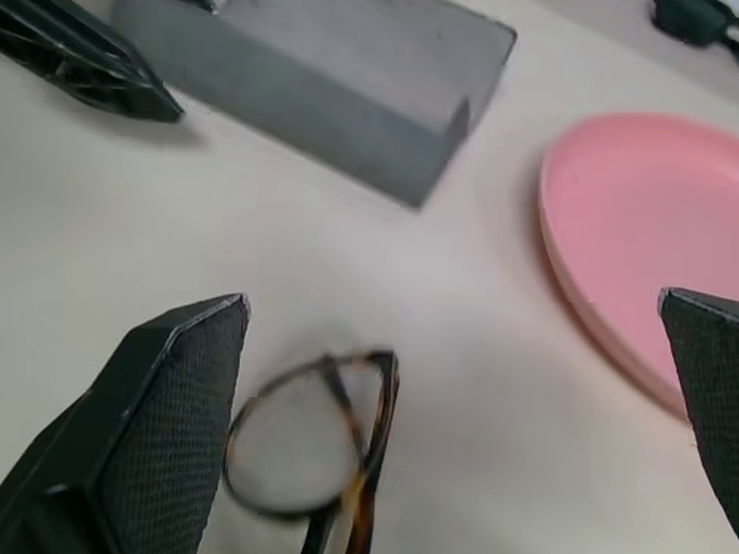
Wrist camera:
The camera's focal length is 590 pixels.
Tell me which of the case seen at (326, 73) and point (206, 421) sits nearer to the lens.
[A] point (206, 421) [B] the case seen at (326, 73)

[A] point (206, 421)

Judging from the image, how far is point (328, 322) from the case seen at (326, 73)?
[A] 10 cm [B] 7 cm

[A] 10 cm

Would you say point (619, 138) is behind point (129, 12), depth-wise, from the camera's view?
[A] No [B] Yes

[B] Yes

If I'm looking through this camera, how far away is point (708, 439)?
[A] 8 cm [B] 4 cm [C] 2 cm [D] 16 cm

[A] 8 cm

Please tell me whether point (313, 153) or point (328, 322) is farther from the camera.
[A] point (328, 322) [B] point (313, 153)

[B] point (313, 153)

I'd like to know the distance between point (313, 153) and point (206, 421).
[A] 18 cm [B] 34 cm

[A] 18 cm

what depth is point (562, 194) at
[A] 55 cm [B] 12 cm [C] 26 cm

[C] 26 cm

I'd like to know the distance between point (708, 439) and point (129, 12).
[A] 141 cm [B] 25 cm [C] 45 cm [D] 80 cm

[B] 25 cm

